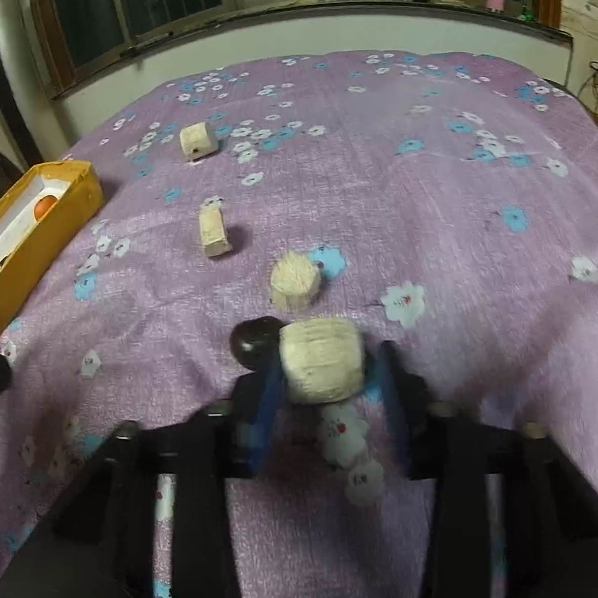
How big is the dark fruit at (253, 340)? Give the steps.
Real size ≈ 2.3 cm
Opposite edges: (239, 363), (269, 316)
Apparent size = √((269 − 239)² + (363 − 316)²) = 56 px
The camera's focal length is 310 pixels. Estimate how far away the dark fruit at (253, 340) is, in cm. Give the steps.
Depth = focal length × real size ÷ apparent size = 310 × 2.3 ÷ 56 = 12.7 cm
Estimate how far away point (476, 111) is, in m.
0.265
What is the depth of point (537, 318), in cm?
12.1
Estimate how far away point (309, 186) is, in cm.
20.9
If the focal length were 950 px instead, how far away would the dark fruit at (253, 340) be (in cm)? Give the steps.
Depth = focal length × real size ÷ apparent size = 950 × 2.3 ÷ 56 = 39.0 cm
